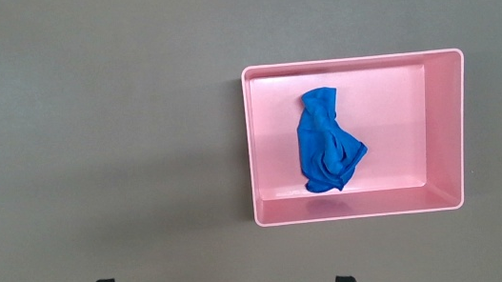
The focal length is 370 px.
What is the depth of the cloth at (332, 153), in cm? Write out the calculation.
True span: about 17.1 cm
Endpoints: (325, 87), (337, 189)
Apparent span = sqrt((337 - 325)^2 + (189 - 87)^2) = 103 px
Depth = focal length * true span / apparent span = 370 * 17.1 / 103 = 61.4 cm
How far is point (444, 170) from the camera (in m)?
0.59
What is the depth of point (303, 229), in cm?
65.8
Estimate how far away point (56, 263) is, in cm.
67.0
